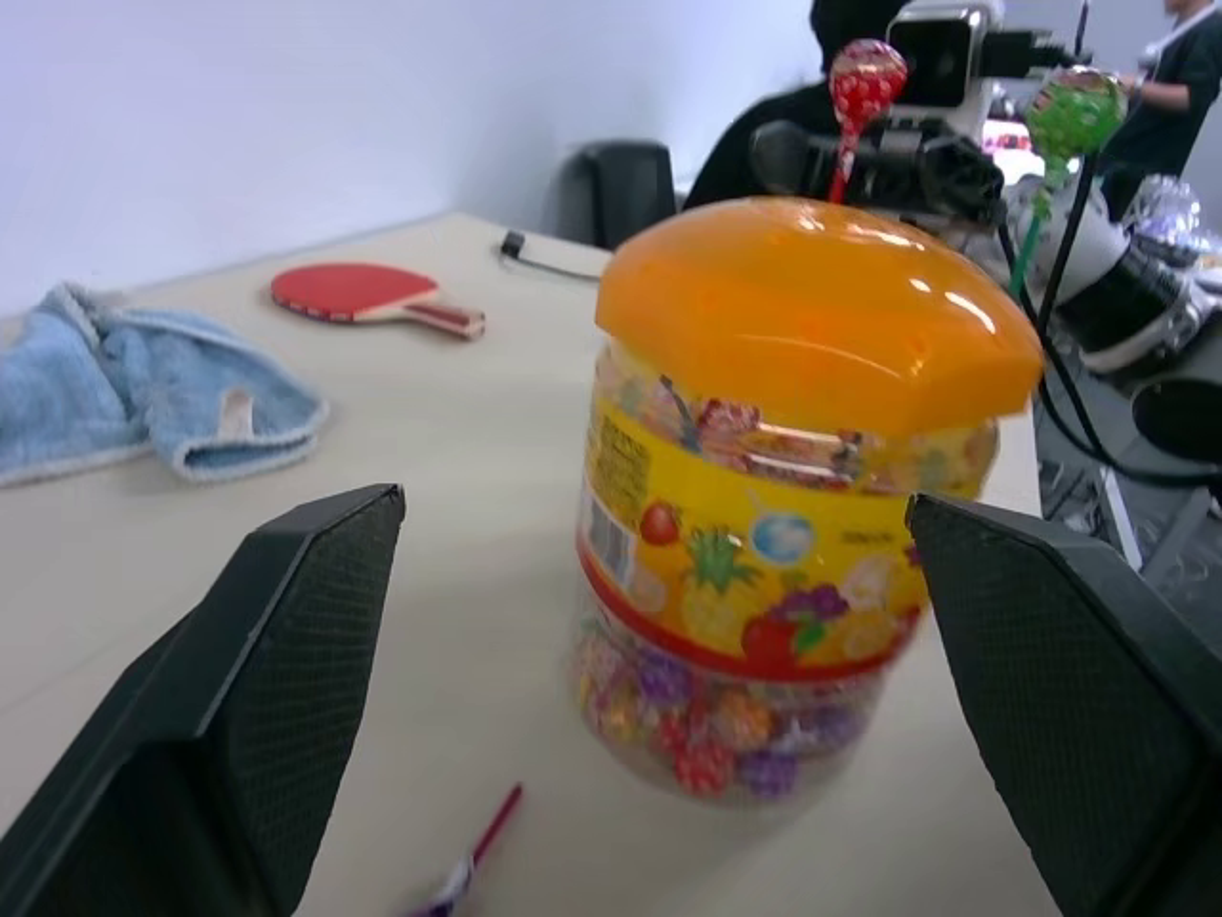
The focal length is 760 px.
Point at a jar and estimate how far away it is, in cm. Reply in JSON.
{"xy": [808, 363], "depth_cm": 18.6}
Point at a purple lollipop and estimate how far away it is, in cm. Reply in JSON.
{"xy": [766, 772], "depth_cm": 26.4}
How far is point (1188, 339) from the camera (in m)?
0.38
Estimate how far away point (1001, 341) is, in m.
0.19
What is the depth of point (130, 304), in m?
0.61
